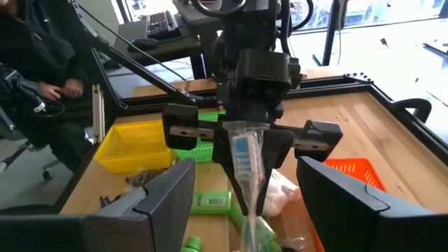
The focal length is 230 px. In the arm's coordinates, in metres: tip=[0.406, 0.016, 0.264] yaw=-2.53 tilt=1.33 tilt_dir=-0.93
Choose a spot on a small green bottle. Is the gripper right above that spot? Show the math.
Small green bottle: at (212, 202)
Spot straight below the gripper: below the picture
Offset right in the picture: about -0.066 m
Offset up in the picture: about 0.155 m
Picture right, in the arm's axes = (cos(yaw), sin(yaw)) = (cos(-2.53), sin(-2.53)) = (-0.819, -0.574)
Picture up, in the arm's axes = (-sin(yaw), cos(yaw)) = (0.574, -0.819)
Move = offset right * picture right + offset up * picture up = -0.066 * (-0.819, -0.574) + 0.155 * (0.574, -0.819) = (0.143, -0.089) m
Target = tip + move = (0.406, 0.016) + (0.143, -0.089) = (0.549, -0.073) m
Length of the move = sqrt(0.143^2 + (-0.089)^2) = 0.168 m
Lined up (within 0.02 m)? 0.168 >= 0.02, so no
